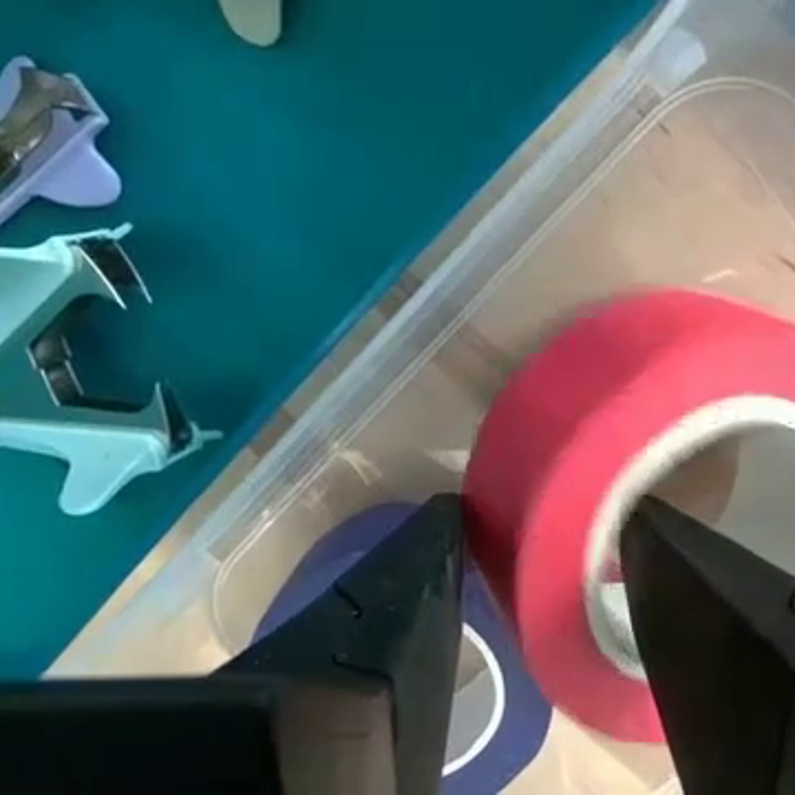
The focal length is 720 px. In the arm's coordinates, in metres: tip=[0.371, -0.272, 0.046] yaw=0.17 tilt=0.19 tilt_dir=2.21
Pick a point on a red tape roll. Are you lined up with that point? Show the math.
Red tape roll: pixel (714, 420)
Going straight down, the gripper lands at: (553, 517)
Gap right in the picture ≈ 0.021 m
Gap up in the picture ≈ 0.017 m
Picture right, in the arm's axes = (cos(yaw), sin(yaw)) = (cos(0.17), sin(0.17)) = (0.986, 0.169)
Picture up, in the arm's axes = (-sin(yaw), cos(yaw)) = (-0.169, 0.986)
Move = gap right × picture right + gap up × picture up = 0.021 × (0.986, 0.169) + 0.017 × (-0.169, 0.986) = (0.018, 0.020) m
Target = tip + move = (0.371, -0.272) + (0.018, 0.020) = (0.389, -0.252) m
Distance to move = √(0.018² + 0.020²) = 0.027 m
Lined up (within 0.02 m)? 0.027 ≥ 0.02, so no
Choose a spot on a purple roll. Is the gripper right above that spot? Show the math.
Purple roll: pixel (480, 696)
Going straight down, the gripper lands at: (553, 517)
Gap right in the picture ≈ -0.013 m
Gap up in the picture ≈ -0.047 m
Picture right, in the arm's axes = (cos(yaw), sin(yaw)) = (cos(0.17), sin(0.17)) = (0.986, 0.169)
Picture up, in the arm's axes = (-sin(yaw), cos(yaw)) = (-0.169, 0.986)
Move = gap right × picture right + gap up × picture up = -0.013 × (0.986, 0.169) + (-0.047) × (-0.169, 0.986) = (-0.005, -0.049) m
Target = tip + move = (0.371, -0.272) + (-0.005, -0.049) = (0.366, -0.321) m
Distance to move = √((-0.005)² + (-0.049)²) = 0.049 m
Lined up (within 0.02 m)? 0.049 ≥ 0.02, so no
